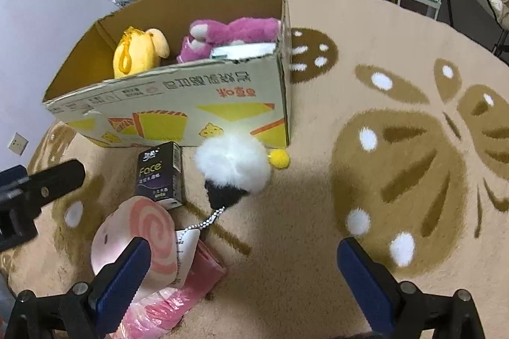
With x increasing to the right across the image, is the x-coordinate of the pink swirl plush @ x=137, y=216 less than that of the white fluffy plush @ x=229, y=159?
yes

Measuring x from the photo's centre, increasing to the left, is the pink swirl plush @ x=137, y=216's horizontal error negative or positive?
positive

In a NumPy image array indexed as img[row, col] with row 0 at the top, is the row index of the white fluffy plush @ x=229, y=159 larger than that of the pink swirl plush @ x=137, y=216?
no

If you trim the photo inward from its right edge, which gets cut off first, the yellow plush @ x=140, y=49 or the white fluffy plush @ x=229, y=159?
the white fluffy plush

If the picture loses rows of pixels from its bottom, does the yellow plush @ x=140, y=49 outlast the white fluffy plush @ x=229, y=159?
yes

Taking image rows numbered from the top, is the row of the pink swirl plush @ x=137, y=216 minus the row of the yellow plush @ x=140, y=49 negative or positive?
positive

